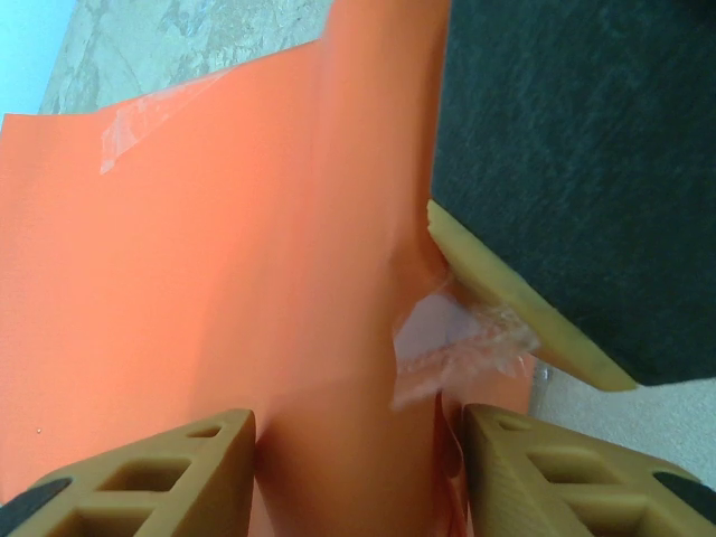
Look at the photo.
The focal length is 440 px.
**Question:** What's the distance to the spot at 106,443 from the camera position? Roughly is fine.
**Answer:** 12cm

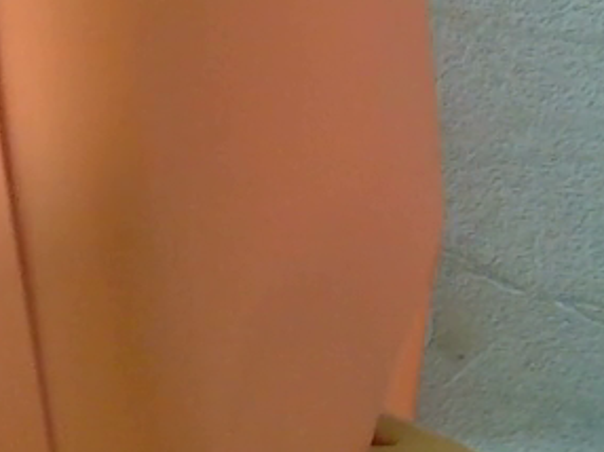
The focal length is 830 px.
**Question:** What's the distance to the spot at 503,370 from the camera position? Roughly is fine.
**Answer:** 10cm

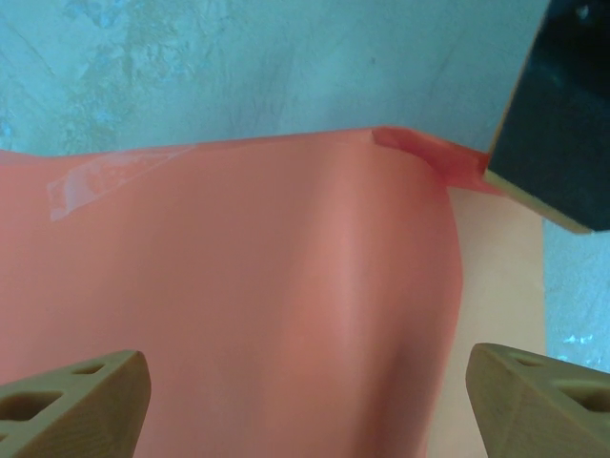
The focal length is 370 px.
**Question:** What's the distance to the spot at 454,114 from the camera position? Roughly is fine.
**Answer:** 18cm

